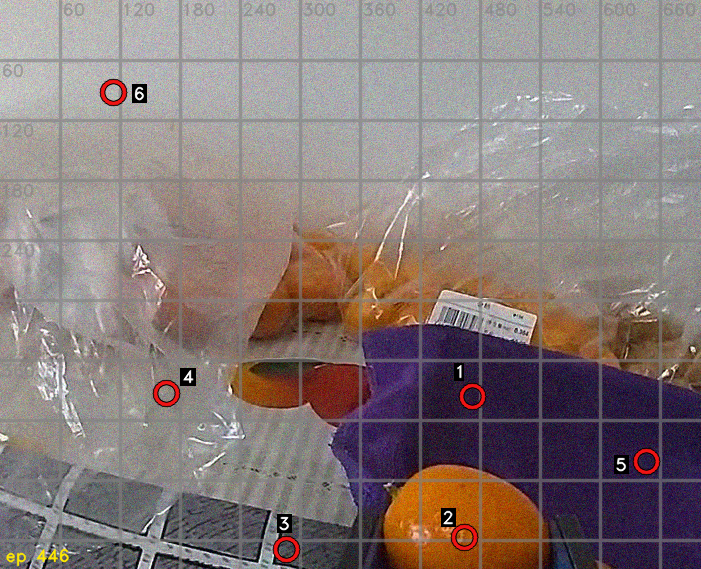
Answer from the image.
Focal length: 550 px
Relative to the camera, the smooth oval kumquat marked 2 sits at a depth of 9.3 cm.
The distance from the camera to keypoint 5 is 22.7 cm.
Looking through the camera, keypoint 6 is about 38.7 cm away.
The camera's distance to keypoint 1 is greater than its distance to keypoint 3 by 6.4 cm.
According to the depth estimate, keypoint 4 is 21.2 cm from the camera.
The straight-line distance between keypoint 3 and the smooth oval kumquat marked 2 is 10.3 cm.
